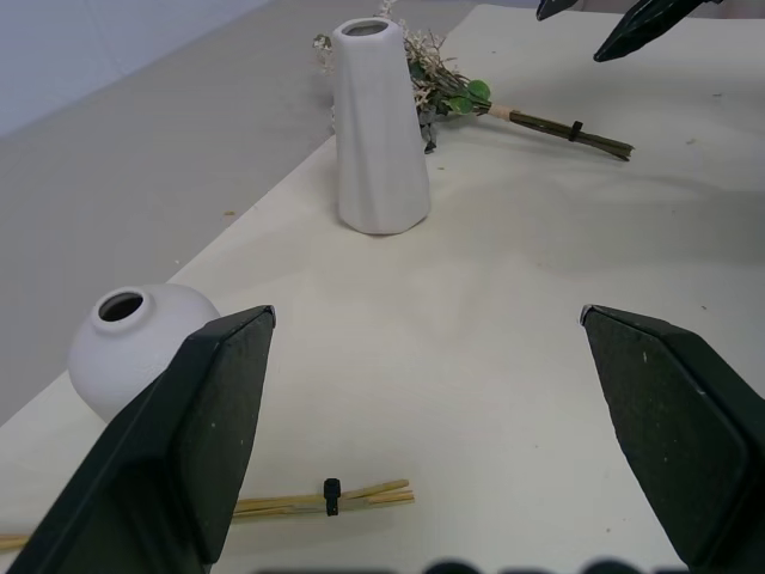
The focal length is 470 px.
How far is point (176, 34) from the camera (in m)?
0.711
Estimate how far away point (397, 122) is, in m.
0.309
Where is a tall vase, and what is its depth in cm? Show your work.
Pixel: (380, 158)
Endpoints: (336, 128), (418, 124)
Apparent size = √((418 − 336)² + (128 − 124)²) = 82 px
True size ≈ 5.5 cm
Depth = focal length × true size / apparent size = 470 × 5.5 / 82 = 31.5 cm
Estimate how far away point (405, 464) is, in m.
0.240
